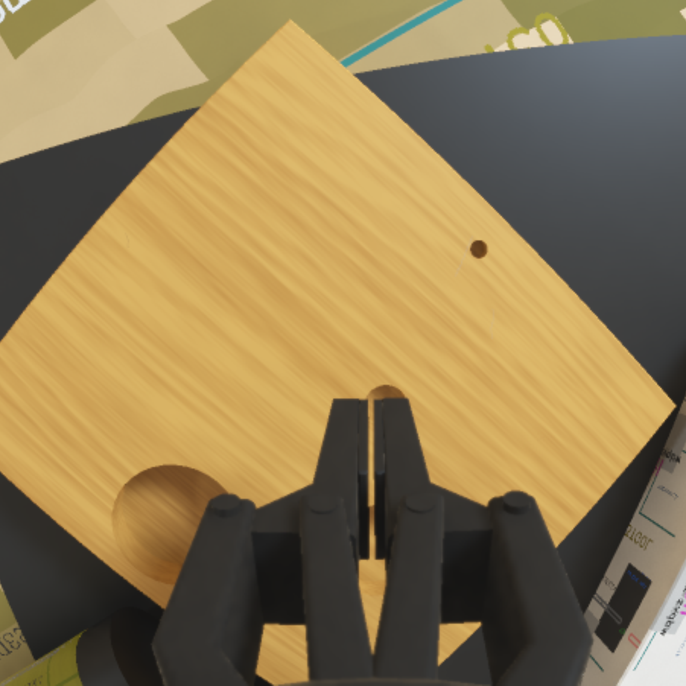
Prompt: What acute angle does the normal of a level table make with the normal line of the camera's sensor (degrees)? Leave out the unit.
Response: 9

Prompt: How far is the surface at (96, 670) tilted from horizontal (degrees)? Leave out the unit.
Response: 47

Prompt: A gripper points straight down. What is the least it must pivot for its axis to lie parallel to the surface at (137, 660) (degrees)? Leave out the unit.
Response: 0

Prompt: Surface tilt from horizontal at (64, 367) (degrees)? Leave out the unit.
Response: 0

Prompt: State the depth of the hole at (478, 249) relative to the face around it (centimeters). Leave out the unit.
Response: 0.4

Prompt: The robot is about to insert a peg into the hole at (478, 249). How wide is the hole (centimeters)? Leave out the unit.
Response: 0.5

